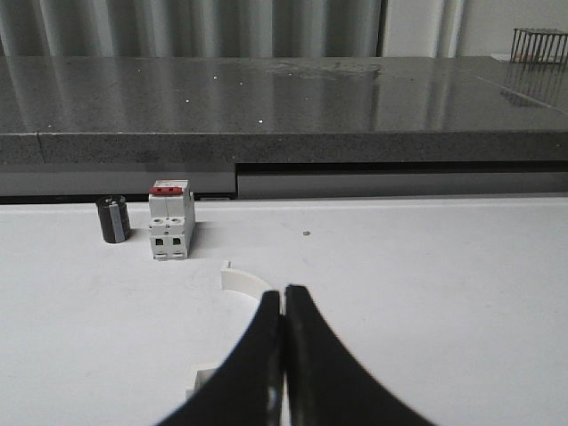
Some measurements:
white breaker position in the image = column 169, row 223
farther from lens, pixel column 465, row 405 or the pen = not in view
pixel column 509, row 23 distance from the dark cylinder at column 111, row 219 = 107 cm
